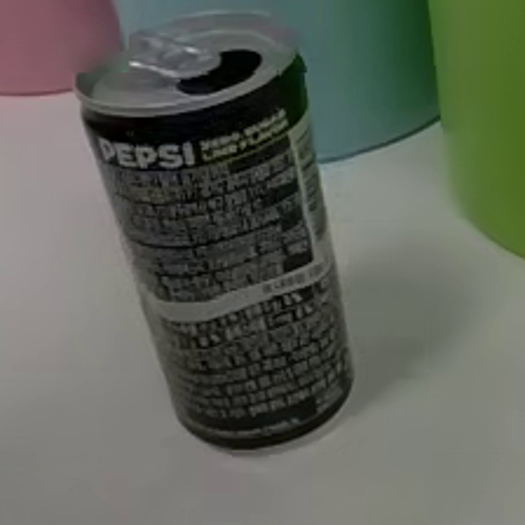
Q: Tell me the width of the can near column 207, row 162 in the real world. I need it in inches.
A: 1.8 in, roughly.
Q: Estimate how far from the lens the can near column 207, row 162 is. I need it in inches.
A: Depth: 7.6 in.
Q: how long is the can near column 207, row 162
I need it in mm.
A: I make the can near column 207, row 162 about 110 mm.
